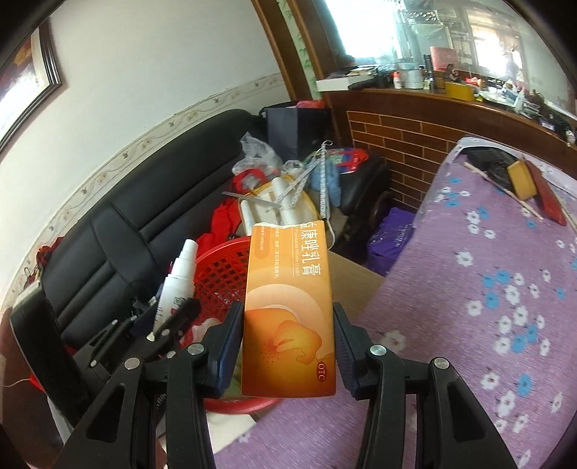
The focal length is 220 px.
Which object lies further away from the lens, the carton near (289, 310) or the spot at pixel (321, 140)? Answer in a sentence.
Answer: It would be the spot at pixel (321, 140).
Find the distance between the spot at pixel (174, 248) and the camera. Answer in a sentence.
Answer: The depth is 89 cm.
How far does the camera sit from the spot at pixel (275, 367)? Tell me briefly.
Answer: 9 cm.
